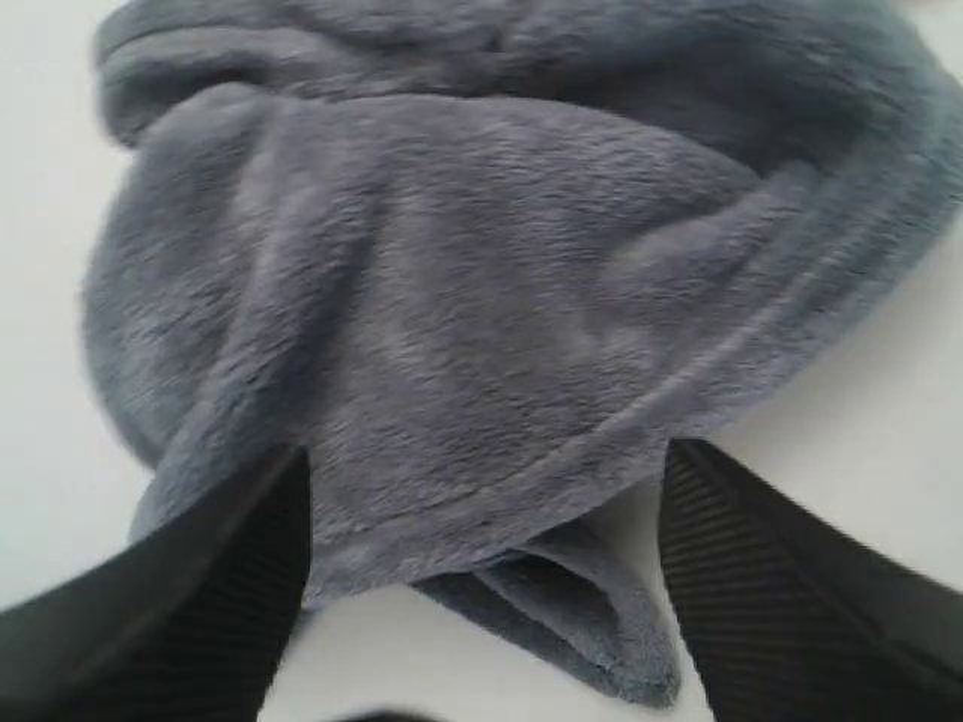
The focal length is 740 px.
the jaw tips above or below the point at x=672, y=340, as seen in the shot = Below.
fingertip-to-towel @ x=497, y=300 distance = 9.1 centimeters.
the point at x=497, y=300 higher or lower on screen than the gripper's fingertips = Higher.
